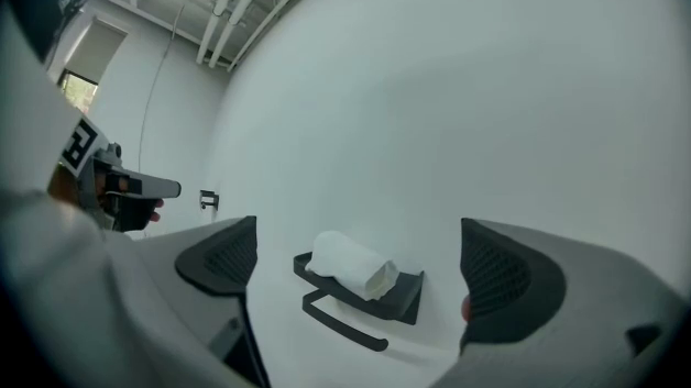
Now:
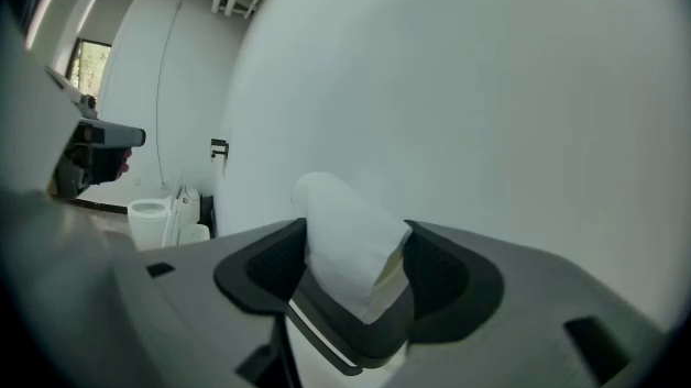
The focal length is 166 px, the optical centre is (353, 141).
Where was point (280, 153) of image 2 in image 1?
[285, 200]
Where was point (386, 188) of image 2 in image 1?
[378, 213]
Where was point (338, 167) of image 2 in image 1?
[341, 205]
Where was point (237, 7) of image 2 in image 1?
[221, 60]
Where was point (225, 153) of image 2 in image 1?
[214, 204]
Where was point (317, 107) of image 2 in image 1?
[318, 161]
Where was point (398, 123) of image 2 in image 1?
[379, 170]
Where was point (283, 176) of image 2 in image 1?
[290, 219]
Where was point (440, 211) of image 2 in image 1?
[413, 220]
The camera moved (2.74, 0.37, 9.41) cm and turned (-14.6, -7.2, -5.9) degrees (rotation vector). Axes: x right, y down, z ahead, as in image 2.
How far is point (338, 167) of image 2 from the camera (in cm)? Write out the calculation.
Match in image 1: (341, 205)
Lens distortion: small
With the camera's turn undone = (341, 205) rotated by (14.6, 7.2, 5.9) degrees = (358, 159)
Disparity in x = 358 - 338 = 20 px
Pixels from centre = 358 - 353 = 5 px
Depth = (focal length * move right - pixels from centre * move ahead) / disparity = (166 * 2.74 - 5 * 9.41) / 20 = (454.84 - 47.05) / 20 = 407.79 / 20 = 20.4 cm
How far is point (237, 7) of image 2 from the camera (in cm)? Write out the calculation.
Match in image 1: (221, 60)
Lens distortion: too large to triangulate
Depth by eye ~ 140.4 cm
